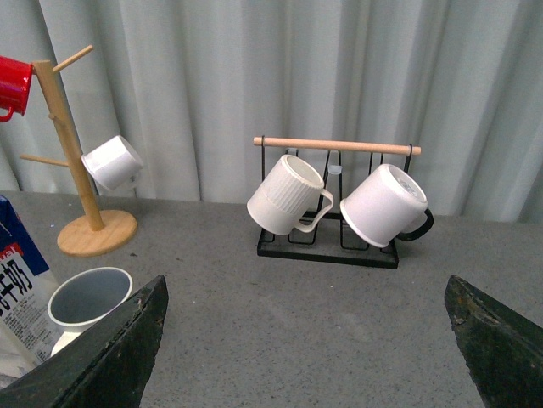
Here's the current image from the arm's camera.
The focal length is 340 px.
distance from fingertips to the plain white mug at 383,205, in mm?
Distance is 378mm.

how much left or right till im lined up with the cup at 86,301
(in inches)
It's 8.7in to the left.

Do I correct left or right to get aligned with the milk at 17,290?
Left for the milk at 17,290.

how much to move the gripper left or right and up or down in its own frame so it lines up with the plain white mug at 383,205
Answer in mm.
To line the gripper up with the plain white mug at 383,205 in its own frame, it should move 140mm to the right and 152mm down.

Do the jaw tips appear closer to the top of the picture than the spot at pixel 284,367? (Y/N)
Y.

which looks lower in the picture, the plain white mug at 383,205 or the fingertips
The fingertips are lower in the picture.

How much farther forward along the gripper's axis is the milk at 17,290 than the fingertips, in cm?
16.3cm from the fingertips.

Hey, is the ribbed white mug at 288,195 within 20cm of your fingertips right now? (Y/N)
N

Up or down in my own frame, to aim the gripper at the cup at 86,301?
To aim directly at the cup at 86,301, the end effector must shift, in its own frame, down.

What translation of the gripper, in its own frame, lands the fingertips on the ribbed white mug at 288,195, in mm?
It's 13mm to the right, 152mm down and 342mm forward in the gripper's frame.

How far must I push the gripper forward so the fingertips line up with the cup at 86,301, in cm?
Around 20.1cm to go.

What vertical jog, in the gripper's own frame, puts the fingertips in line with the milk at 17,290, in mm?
The TCP, moving up or down in the tool frame to center on the milk at 17,290, needs to go 160mm down.

